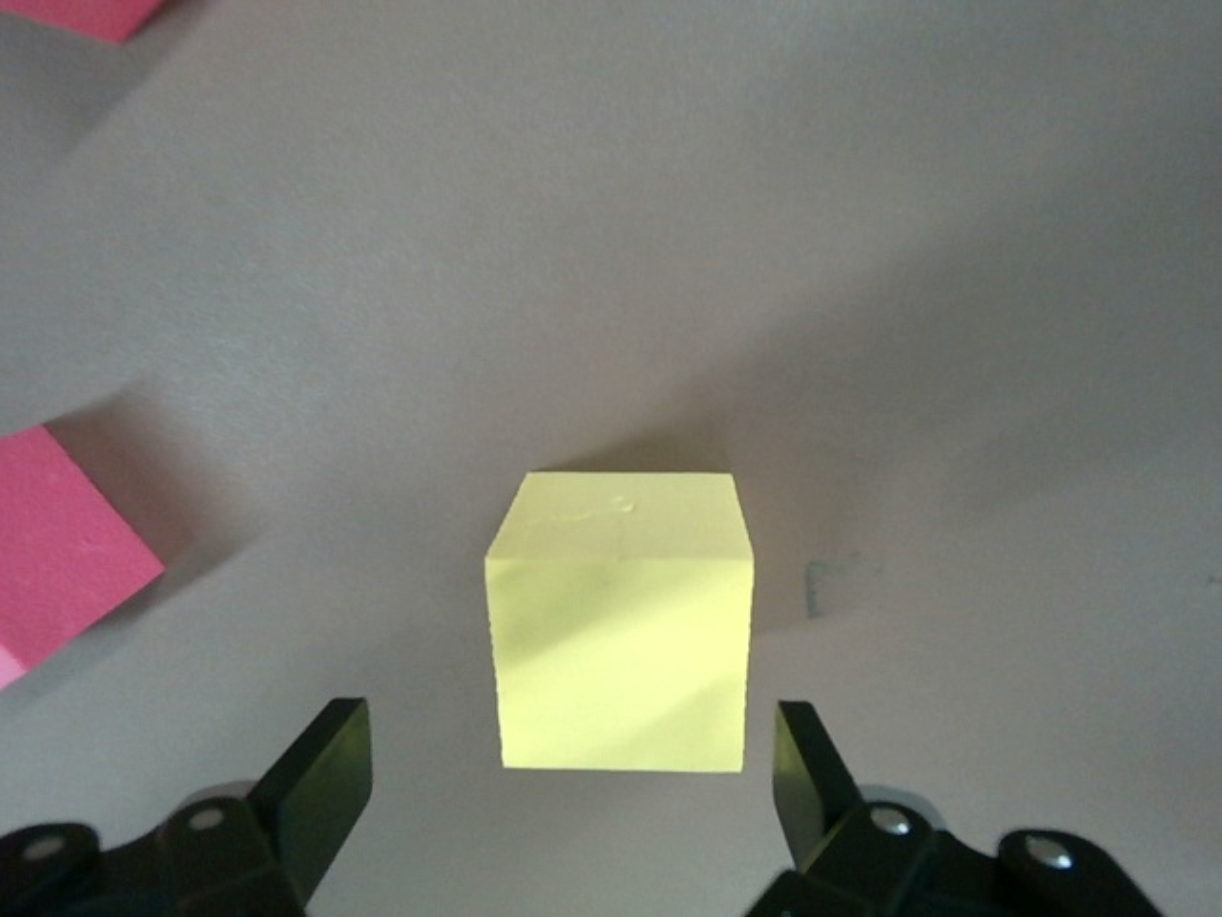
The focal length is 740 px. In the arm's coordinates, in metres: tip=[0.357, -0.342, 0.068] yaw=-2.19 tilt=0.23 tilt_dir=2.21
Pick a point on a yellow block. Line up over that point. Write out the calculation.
Yellow block: pixel (619, 623)
Where the gripper would land: (580, 696)
Gap right in the image ≈ 0.010 m
Gap up in the image ≈ 0.021 m
Image right, in the arm's axes = (cos(yaw), sin(yaw)) = (cos(-2.19), sin(-2.19)) = (-0.580, -0.814)
Image up, in the arm's axes = (-sin(yaw), cos(yaw)) = (0.814, -0.580)
Move = gap right × image right + gap up × image up = 0.010 × (-0.580, -0.814) + 0.021 × (0.814, -0.580) = (0.011, -0.020) m
Goal = tip + move = (0.357, -0.342) + (0.011, -0.020) = (0.368, -0.362) m
Distance to move = √(0.011² + (-0.020)²) = 0.023 m
Already lined up (within 0.02 m)? 0.023 ≥ 0.02, so no
